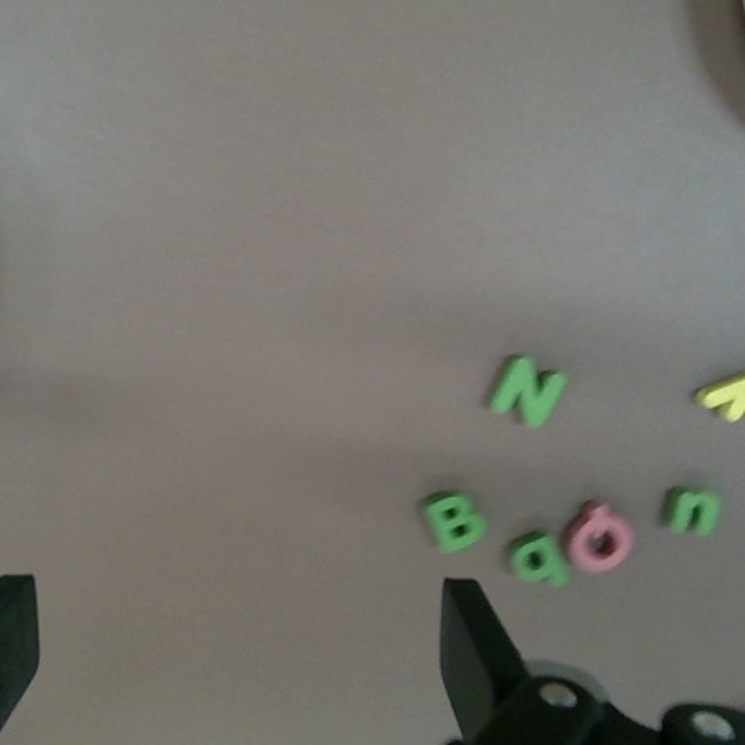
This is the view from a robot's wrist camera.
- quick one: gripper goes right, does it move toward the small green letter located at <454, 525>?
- Yes
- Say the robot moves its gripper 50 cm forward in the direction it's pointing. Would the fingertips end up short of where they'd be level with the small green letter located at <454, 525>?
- No
